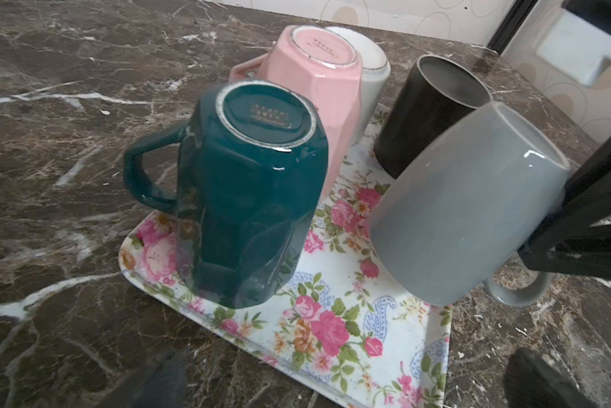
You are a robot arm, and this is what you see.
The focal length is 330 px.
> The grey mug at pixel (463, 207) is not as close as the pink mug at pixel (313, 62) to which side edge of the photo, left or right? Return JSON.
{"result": "left"}
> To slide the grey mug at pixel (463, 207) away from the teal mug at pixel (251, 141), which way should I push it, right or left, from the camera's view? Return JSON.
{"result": "right"}
